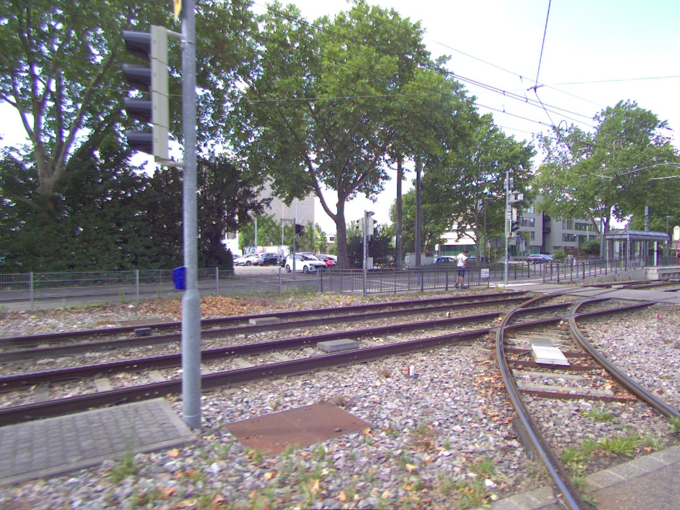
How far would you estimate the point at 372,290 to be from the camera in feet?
48.9

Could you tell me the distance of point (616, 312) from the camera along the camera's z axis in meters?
10.7

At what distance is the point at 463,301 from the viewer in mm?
13256

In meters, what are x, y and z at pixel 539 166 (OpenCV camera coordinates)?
(25.35, -10.80, 52.91)

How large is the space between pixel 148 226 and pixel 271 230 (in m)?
49.4

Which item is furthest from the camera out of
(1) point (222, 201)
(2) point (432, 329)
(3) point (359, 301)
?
(1) point (222, 201)

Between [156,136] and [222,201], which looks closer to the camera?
[156,136]

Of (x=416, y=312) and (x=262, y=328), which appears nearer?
(x=262, y=328)

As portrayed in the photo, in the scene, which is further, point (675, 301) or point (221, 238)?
point (221, 238)

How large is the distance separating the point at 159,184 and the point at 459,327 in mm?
19005

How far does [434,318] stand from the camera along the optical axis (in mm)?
9909

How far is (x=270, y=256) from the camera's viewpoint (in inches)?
1940

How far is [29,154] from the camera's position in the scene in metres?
21.0

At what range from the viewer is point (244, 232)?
223 feet

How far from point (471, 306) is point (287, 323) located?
221 inches

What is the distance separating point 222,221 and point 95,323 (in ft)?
54.1

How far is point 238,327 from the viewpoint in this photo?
895cm

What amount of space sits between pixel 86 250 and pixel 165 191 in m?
4.74

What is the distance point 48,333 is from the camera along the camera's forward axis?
825 centimetres

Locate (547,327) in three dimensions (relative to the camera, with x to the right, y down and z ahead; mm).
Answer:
(4454, 1501, 8909)

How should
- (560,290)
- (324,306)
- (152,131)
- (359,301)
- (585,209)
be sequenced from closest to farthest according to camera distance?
(152,131) < (324,306) < (359,301) < (560,290) < (585,209)

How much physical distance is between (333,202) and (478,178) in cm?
1309

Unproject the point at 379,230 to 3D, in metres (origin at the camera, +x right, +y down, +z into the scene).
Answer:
(3.12, -1.88, 33.21)
